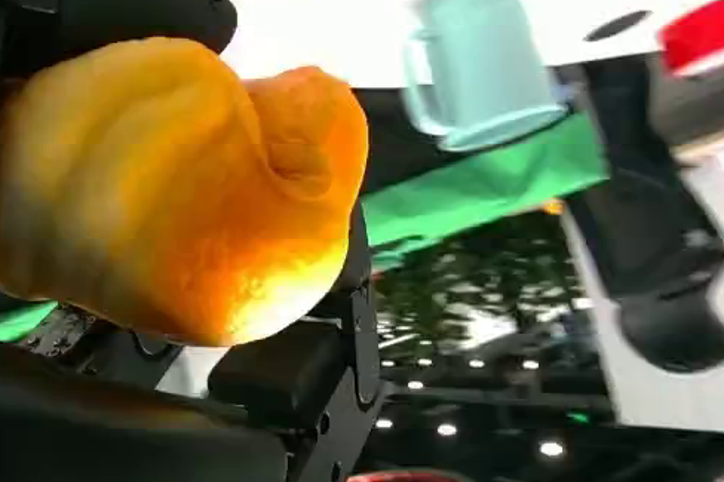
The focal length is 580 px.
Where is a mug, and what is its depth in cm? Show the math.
Position in the image: (491, 94)
Endpoints: (402, 93), (532, 38)
Size in pixels = sqrt((532 - 402)^2 + (93 - 38)^2) = 141 px
Actual size ≈ 8.6 cm
Depth = focal length * actual size / size in pixels = 580 * 8.6 / 141 = 35.4 cm
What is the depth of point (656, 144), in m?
1.175
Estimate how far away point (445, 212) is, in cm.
93.9
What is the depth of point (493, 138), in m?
0.416
